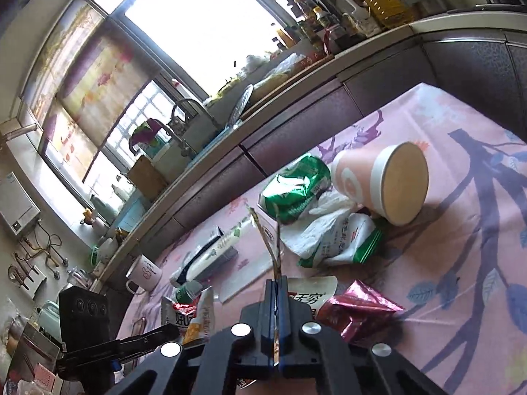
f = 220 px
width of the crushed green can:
104 mm
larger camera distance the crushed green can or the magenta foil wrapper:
the crushed green can
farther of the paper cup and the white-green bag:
the white-green bag
